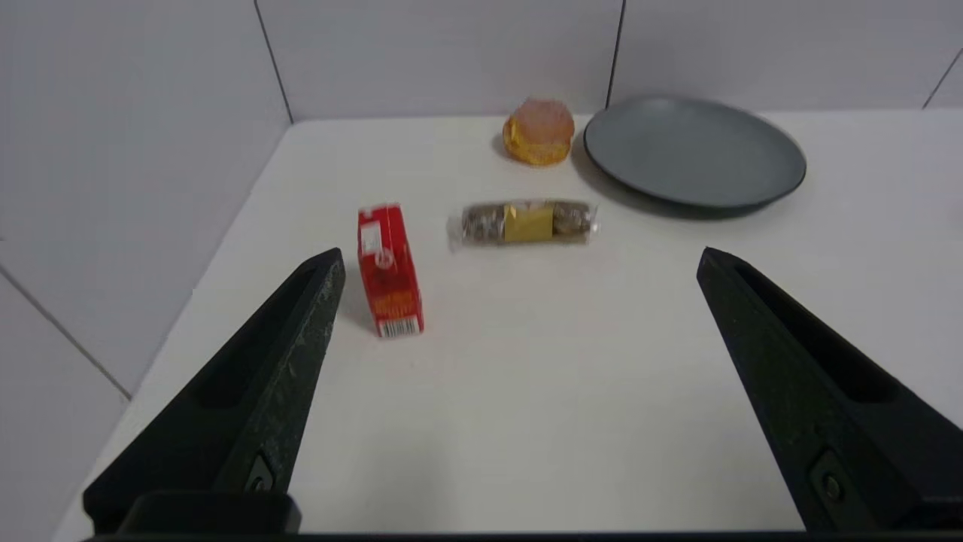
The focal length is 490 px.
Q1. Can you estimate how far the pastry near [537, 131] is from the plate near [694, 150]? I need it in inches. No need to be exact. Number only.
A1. 7

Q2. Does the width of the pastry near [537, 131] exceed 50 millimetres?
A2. Yes

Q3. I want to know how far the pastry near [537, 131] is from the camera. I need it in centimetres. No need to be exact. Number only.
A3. 50

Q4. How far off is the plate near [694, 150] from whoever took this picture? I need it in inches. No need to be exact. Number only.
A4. 21

